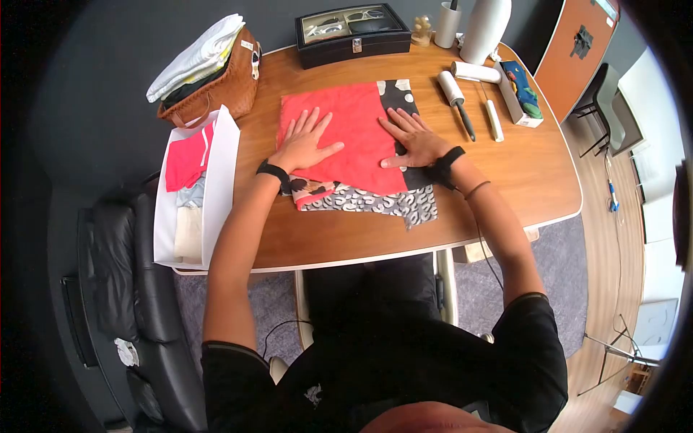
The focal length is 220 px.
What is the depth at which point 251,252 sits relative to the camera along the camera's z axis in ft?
1.106

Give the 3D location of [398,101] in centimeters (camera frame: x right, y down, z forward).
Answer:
(11.2, -29.1, 50.3)

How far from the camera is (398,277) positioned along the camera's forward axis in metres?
0.580

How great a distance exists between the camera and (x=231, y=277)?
0.290m

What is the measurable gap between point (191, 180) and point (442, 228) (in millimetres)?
622

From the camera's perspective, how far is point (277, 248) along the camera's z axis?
0.507 metres

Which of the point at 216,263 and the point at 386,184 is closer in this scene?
the point at 216,263

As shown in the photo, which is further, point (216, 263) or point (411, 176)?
point (411, 176)

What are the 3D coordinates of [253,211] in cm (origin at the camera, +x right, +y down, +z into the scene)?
(-16.6, -0.7, 34.0)

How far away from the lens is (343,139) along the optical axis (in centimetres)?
48.9

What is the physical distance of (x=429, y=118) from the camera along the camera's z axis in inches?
19.24

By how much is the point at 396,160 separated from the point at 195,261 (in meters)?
0.558

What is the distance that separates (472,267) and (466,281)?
0.283ft

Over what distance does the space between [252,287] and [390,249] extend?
1094 mm

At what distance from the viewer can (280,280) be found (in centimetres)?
121.6

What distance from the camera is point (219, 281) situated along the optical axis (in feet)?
0.927

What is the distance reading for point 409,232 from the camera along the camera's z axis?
0.453 metres

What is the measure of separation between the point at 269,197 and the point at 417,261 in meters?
0.419

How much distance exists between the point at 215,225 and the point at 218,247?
0.129 meters

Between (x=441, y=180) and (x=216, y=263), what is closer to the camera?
(x=216, y=263)

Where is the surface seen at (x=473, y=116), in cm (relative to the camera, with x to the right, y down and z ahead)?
(31.8, -26.7, 48.8)
